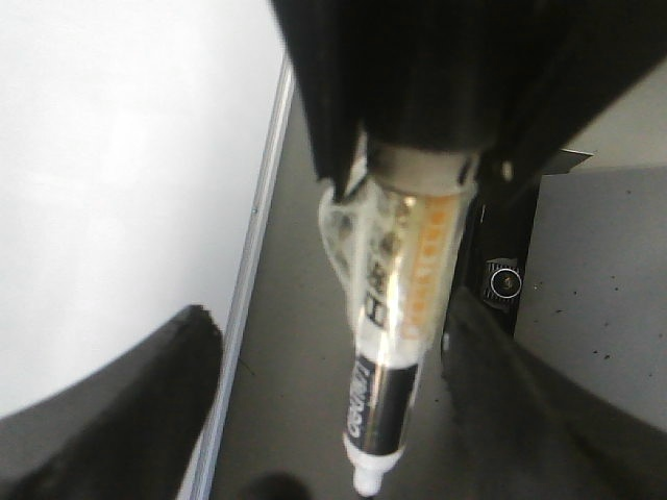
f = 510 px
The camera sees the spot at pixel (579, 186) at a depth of 720 millimeters.
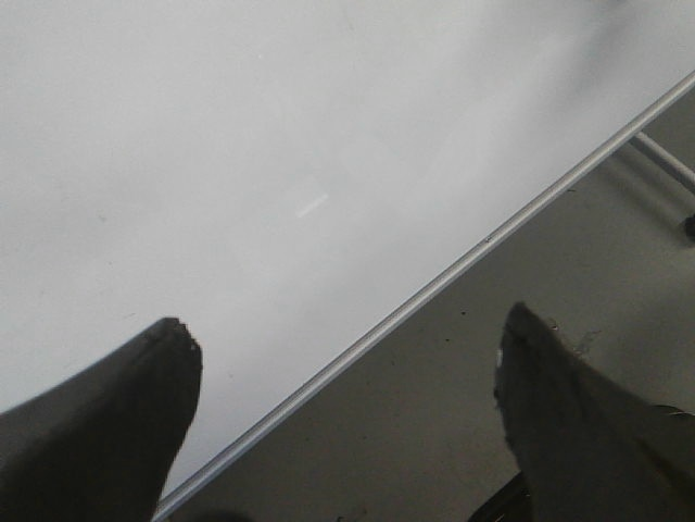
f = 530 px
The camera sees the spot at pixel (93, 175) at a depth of 300 millimeters.
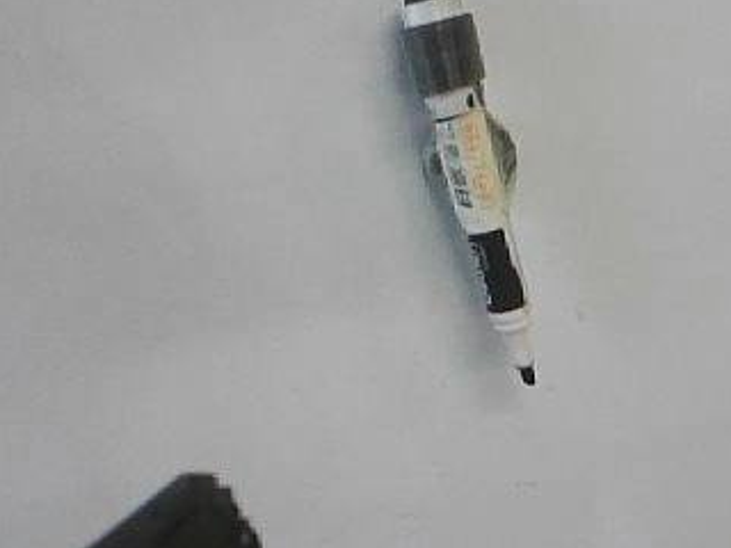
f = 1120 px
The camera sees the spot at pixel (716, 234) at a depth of 380 millimeters.
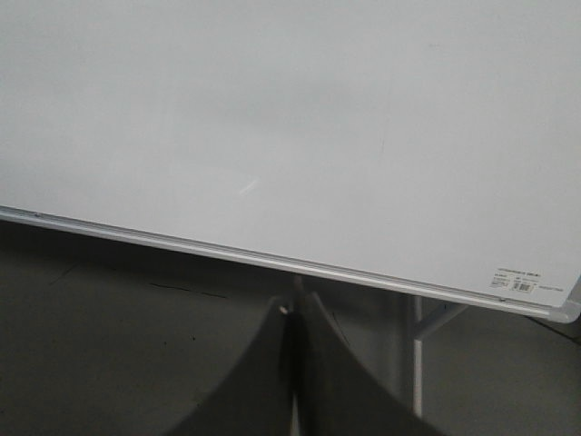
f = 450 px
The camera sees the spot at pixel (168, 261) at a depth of 1189 millimeters.
